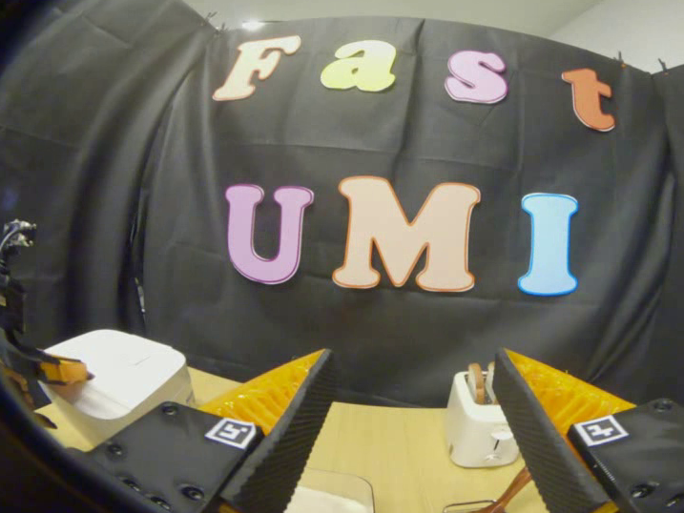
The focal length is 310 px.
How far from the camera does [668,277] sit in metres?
0.51

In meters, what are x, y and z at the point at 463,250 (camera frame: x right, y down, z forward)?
(0.305, -0.015, 0.734)

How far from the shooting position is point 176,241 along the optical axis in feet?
2.85

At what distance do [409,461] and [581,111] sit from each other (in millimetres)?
1228

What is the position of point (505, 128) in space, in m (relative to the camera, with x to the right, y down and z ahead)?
(0.458, -0.425, 0.726)

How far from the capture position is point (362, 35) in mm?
813

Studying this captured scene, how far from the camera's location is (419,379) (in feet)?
2.52

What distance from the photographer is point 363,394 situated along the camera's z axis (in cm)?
80.2

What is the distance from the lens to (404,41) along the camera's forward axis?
79.1cm

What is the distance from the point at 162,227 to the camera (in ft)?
2.83

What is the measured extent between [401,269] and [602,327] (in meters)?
0.61

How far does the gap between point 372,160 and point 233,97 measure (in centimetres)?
55.0

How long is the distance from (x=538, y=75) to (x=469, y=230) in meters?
0.71

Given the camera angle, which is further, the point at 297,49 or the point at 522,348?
the point at 297,49

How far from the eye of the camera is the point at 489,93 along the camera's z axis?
749mm

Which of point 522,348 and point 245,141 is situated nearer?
point 522,348

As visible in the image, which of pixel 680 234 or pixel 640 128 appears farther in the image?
pixel 640 128

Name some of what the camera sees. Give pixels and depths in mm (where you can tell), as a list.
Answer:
- white toaster (479, 429): 384 mm
- wooden table (400, 462): 457 mm
- rice cooker (116, 367)
- clear rice container (327, 511)
